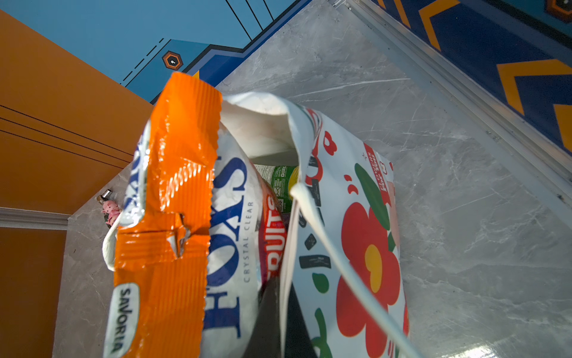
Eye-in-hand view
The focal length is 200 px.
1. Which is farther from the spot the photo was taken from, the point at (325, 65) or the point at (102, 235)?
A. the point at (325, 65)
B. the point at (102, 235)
B. the point at (102, 235)
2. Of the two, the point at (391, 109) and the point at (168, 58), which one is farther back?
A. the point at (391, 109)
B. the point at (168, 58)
B. the point at (168, 58)
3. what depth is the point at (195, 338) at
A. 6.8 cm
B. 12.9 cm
A. 6.8 cm
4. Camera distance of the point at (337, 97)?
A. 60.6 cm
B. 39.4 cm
B. 39.4 cm
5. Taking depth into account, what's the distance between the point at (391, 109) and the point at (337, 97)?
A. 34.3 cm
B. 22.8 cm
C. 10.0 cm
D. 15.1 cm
C. 10.0 cm
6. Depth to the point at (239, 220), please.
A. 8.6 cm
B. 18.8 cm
A. 8.6 cm
